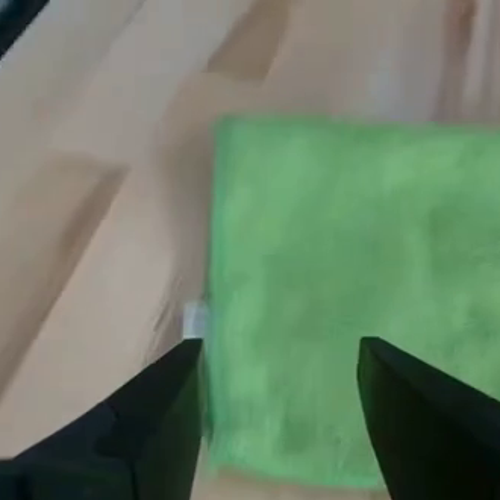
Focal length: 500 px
How far the fingers are from the small white tag at x=196, y=321?
Answer: roughly 2.9 inches
